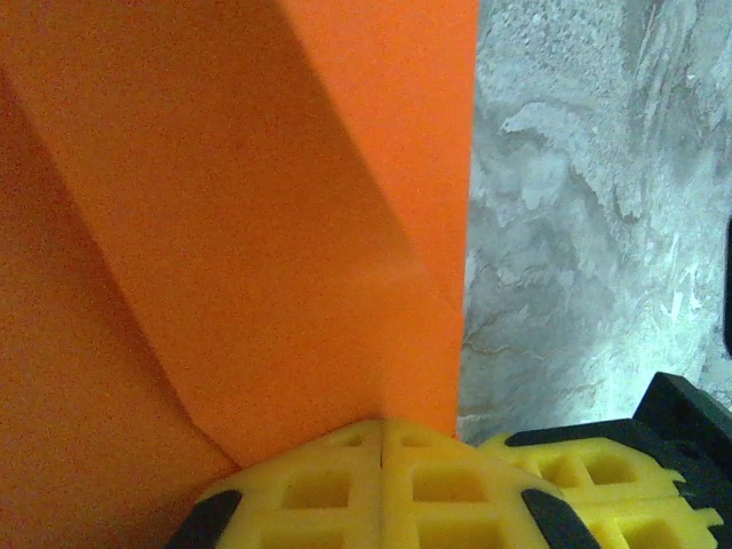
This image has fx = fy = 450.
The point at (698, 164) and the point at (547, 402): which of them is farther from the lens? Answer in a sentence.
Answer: That would be the point at (698, 164).
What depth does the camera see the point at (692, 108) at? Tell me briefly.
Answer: About 200 mm from the camera.
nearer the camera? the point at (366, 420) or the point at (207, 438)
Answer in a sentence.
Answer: The point at (207, 438) is the nearer one.
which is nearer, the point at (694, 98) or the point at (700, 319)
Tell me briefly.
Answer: The point at (694, 98).
